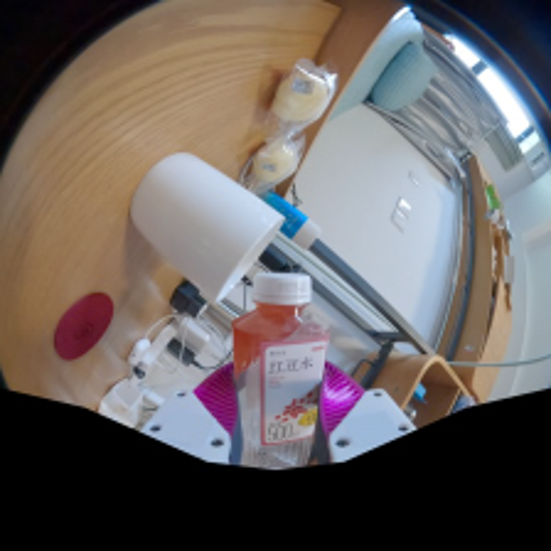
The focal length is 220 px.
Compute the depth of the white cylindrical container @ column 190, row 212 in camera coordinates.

About 10.7cm

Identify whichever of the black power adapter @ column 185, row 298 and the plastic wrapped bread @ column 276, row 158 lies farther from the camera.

The black power adapter

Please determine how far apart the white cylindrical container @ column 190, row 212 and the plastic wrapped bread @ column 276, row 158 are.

About 14.6cm

